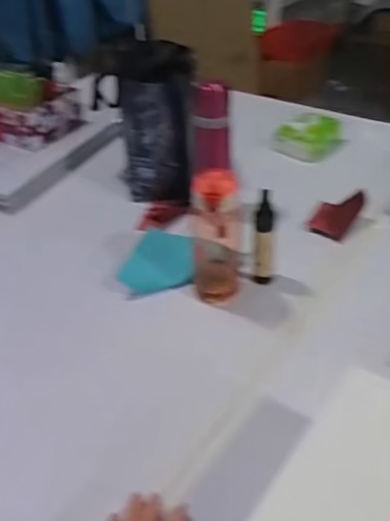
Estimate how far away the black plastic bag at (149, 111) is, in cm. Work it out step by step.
Edge pixels: (144, 39), (139, 202)
Physical size ≈ 30.9 cm
Size in the image = √((144 - 139)² + (202 - 39)²) = 163 px
Focal length ≈ 570 px
Distance = focal length × physical size / size in the image = 570 × 30.9 / 163 = 108.1 cm
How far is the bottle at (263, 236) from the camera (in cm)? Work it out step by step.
Edge pixels: (265, 189), (261, 284)
Physical size ≈ 14.1 cm
Size in the image = √((265 - 261)² + (284 - 189)²) = 95 px
Distance = focal length × physical size / size in the image = 570 × 14.1 / 95 = 84.6 cm
